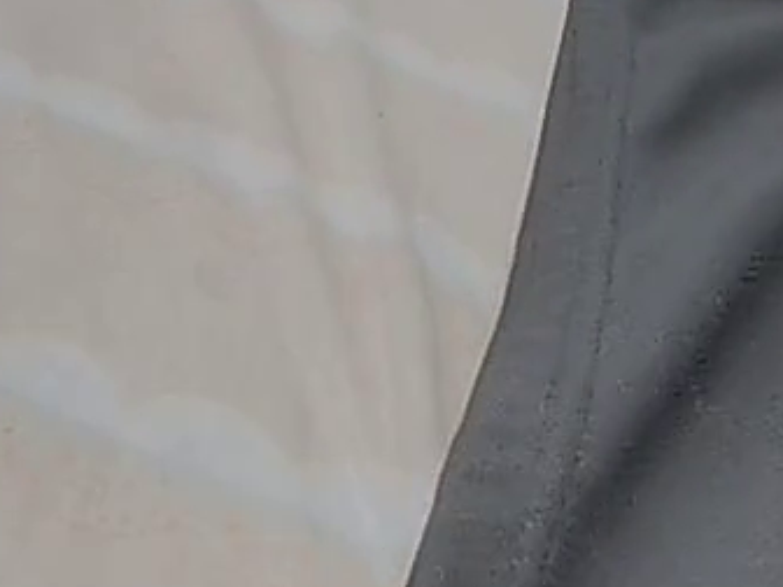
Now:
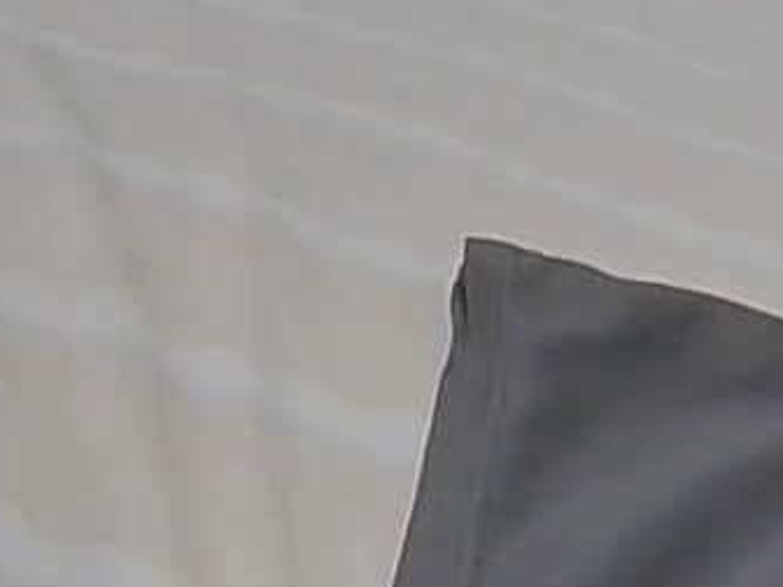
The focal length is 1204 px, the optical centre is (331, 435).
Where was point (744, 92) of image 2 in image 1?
out of view
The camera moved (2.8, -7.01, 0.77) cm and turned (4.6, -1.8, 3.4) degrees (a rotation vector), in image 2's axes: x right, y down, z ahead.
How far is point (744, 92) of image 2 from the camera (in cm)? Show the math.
In image 1: out of view, so can't triangulate
Depth by eye ≈ 50.6 cm
